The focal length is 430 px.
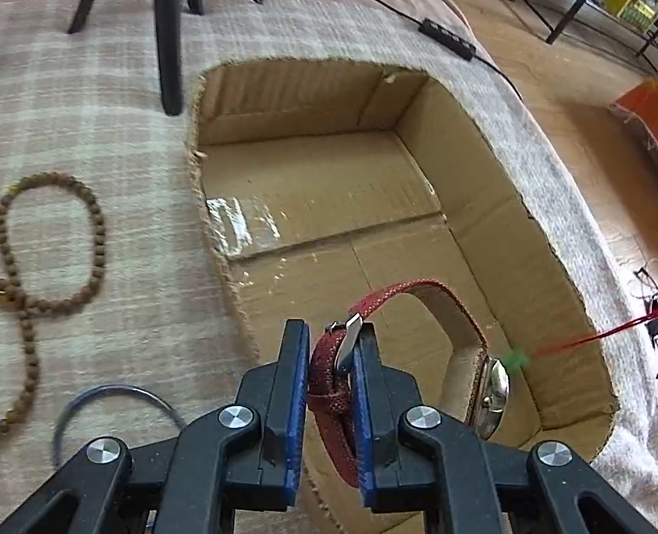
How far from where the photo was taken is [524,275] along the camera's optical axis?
0.24m

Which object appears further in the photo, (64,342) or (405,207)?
(405,207)

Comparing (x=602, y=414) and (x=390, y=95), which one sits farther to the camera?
(x=390, y=95)

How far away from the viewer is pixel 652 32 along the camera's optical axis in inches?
71.05

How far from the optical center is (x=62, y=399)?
169mm

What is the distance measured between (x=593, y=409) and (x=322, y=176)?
0.22m

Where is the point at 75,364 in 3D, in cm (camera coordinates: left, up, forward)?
(12.2, -5.0, 17.8)

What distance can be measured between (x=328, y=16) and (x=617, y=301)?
0.39 m

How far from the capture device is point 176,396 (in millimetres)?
191

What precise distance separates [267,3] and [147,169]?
9.21 inches

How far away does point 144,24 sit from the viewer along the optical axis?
29.4cm

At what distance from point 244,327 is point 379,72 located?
188mm

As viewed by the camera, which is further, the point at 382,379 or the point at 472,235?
the point at 472,235

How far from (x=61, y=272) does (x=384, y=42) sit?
355 mm

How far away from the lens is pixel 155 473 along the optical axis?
2.70 inches

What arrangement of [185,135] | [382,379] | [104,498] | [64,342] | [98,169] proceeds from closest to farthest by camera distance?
1. [104,498]
2. [382,379]
3. [64,342]
4. [98,169]
5. [185,135]

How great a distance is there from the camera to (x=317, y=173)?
267 mm

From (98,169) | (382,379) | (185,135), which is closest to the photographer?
(382,379)

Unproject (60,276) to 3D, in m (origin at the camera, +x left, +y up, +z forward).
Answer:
(0.141, -0.008, 0.194)

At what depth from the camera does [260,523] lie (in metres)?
0.18

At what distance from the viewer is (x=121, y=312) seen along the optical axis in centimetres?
19.8

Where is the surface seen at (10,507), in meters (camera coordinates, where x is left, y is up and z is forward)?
(0.147, -0.118, 0.134)

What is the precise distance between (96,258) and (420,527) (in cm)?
21.7
